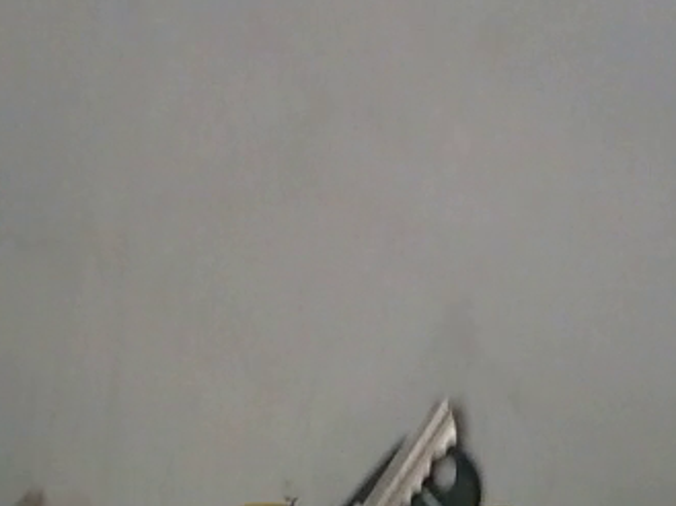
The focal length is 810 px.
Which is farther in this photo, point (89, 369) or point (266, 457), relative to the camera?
point (89, 369)

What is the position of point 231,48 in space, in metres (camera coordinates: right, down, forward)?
(-0.029, -0.055, 0.219)

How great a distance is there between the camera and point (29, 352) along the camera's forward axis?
0.773ft

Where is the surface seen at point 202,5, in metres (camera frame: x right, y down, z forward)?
(-0.038, -0.070, 0.229)

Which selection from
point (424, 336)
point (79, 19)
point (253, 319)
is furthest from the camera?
point (79, 19)

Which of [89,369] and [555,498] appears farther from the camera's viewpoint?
[89,369]

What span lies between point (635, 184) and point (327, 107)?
0.077 m

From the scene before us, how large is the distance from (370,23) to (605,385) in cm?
10.2

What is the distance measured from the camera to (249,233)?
202 millimetres

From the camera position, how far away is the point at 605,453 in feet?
0.477

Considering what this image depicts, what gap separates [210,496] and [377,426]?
47 mm

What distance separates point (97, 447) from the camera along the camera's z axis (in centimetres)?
21.3

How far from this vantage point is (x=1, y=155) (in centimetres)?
26.4

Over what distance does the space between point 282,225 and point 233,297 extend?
0.071 ft

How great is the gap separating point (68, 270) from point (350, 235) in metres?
0.094

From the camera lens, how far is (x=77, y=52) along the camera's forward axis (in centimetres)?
25.5

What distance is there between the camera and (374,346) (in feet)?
0.577

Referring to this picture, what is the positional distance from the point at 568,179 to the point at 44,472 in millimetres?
158

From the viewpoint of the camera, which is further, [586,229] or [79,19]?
[79,19]

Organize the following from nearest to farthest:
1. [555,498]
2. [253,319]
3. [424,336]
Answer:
[555,498]
[424,336]
[253,319]

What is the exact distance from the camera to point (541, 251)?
6.31 inches

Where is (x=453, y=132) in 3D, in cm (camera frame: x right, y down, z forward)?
(2.6, -2.6, 17.7)

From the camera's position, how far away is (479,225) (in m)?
0.169
